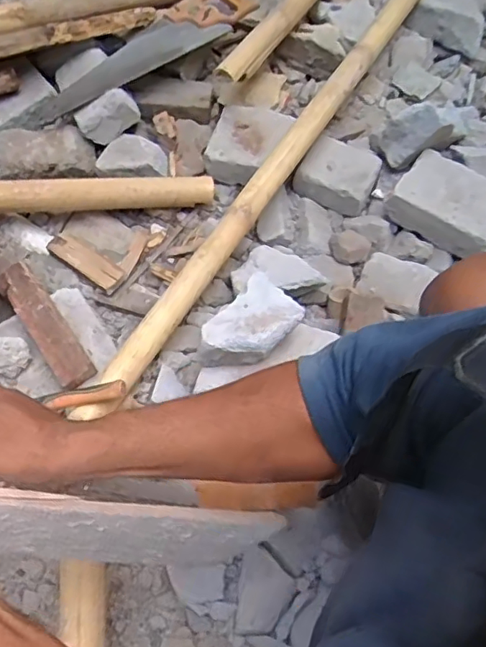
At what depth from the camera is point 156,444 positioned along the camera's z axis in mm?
438

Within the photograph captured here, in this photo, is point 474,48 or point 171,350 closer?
point 171,350

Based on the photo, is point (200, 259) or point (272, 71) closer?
point (200, 259)

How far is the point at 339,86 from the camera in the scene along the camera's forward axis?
3.590ft

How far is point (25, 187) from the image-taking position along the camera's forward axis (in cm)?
101.2

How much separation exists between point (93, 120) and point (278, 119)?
14.17 inches

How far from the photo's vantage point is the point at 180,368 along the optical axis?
955 millimetres

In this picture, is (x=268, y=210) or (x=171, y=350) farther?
(x=268, y=210)

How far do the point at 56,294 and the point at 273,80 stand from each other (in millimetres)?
676

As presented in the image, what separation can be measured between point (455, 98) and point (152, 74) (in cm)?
63.8

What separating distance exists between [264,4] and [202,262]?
0.718 metres

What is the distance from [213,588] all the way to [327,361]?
46.9 centimetres

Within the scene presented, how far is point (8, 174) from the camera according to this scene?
107.0 centimetres

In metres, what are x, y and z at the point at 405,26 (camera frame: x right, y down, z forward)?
(0.354, -0.649, 1.254)

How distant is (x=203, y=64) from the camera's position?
1.227 m

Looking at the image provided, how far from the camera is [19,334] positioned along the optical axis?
3.044 feet

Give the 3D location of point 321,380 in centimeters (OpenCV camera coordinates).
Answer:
(6.2, 4.6, 44.2)

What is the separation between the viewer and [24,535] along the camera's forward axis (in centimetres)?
46.0

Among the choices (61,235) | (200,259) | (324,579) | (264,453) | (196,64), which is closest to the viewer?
(264,453)

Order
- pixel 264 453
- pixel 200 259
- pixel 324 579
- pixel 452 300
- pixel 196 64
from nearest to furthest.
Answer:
pixel 264 453
pixel 452 300
pixel 324 579
pixel 200 259
pixel 196 64

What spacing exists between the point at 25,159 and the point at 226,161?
0.385 m

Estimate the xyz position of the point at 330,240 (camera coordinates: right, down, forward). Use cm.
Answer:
(16.9, -16.2, 110.1)

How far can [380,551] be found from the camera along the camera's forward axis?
0.368 m
